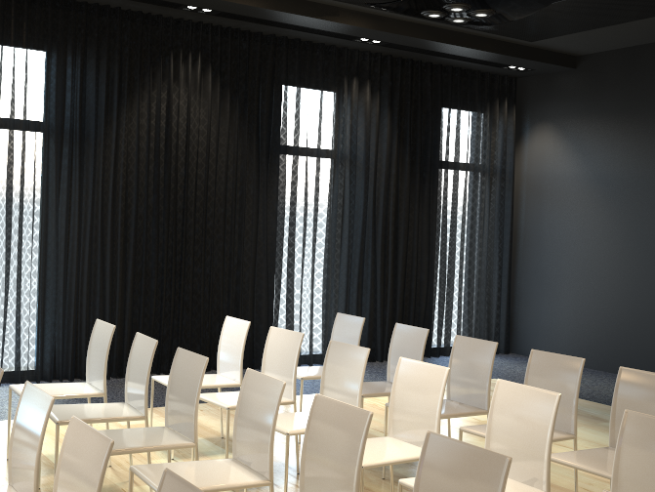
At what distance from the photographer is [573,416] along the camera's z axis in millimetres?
4719

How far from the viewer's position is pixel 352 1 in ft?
26.9

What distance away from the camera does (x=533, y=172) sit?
10.9 m

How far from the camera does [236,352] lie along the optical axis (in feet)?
19.2

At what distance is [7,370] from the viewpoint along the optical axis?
7.60 metres

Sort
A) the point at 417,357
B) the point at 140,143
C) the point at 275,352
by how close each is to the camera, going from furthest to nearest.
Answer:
the point at 140,143, the point at 417,357, the point at 275,352

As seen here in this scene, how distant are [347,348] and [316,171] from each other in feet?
14.8

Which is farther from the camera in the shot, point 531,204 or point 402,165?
point 531,204

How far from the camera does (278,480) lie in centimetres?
517

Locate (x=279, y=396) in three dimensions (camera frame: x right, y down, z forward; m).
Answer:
(-0.20, 0.63, 3.63)

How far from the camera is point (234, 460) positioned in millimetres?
3892

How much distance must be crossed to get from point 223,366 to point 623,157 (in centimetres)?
584

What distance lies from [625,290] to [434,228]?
2.22m

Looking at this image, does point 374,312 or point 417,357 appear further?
point 374,312

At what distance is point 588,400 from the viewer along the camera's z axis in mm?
8157

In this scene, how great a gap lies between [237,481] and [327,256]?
19.1 ft

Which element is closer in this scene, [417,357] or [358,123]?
[417,357]

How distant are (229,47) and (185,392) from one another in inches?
201

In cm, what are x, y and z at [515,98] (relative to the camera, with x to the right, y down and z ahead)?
(234, -184, 1083)

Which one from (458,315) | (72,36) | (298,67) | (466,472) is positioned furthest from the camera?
(458,315)

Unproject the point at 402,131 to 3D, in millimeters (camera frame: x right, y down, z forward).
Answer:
(861, -1316, 9955)

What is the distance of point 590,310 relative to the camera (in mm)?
10142

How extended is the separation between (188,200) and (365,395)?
3641 mm
